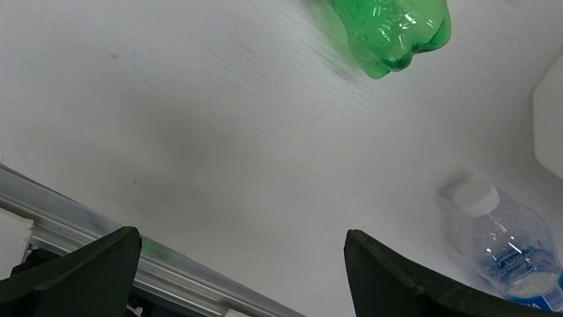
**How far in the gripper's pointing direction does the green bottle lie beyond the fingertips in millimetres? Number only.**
144

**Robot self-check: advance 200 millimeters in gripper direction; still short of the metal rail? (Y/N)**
N

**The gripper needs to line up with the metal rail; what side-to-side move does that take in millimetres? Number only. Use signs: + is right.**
-181

